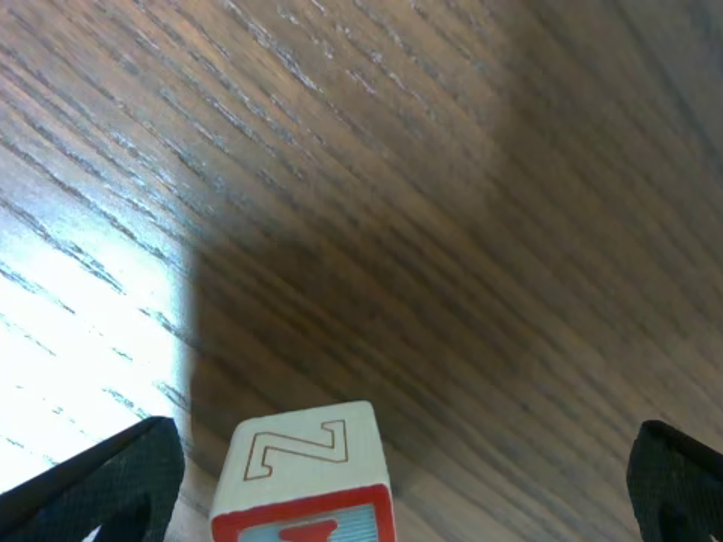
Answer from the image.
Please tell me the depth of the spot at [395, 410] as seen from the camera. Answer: Roughly 11.2 cm.
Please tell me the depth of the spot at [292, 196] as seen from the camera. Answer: Roughly 10.0 cm.
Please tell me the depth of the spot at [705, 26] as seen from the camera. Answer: Roughly 10.0 cm.
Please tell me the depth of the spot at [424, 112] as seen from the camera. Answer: Roughly 9.9 cm.
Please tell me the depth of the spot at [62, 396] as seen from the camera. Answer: Roughly 10.4 cm.
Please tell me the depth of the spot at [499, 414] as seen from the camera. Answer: Roughly 11.5 cm.
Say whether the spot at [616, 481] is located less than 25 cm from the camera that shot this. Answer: Yes.
